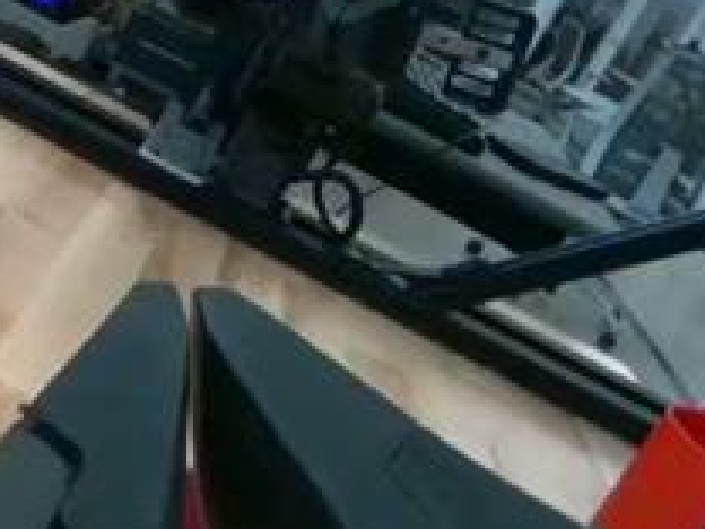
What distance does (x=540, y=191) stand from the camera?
49.09 inches

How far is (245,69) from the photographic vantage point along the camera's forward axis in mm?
802

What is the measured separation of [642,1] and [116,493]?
220.04 inches

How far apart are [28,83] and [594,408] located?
49.3 cm

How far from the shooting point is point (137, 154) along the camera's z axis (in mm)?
808

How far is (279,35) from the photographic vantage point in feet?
2.496

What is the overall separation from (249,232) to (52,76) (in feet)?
0.694

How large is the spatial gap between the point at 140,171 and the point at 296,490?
75.5cm

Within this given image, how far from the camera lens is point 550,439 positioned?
2.665 ft

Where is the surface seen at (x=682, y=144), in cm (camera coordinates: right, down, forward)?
(134.1, -52.5, 502.5)

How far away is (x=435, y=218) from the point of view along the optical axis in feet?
4.053

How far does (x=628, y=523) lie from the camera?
23.36 inches

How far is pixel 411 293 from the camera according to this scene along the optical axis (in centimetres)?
86.8

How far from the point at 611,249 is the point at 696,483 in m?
0.336

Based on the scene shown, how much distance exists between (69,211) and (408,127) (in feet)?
1.997

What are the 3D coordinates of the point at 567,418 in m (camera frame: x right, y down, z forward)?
(0.147, 0.108, 0.867)

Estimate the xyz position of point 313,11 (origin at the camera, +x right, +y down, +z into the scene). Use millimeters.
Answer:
(-27, -168, 732)

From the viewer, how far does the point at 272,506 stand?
3.06 inches
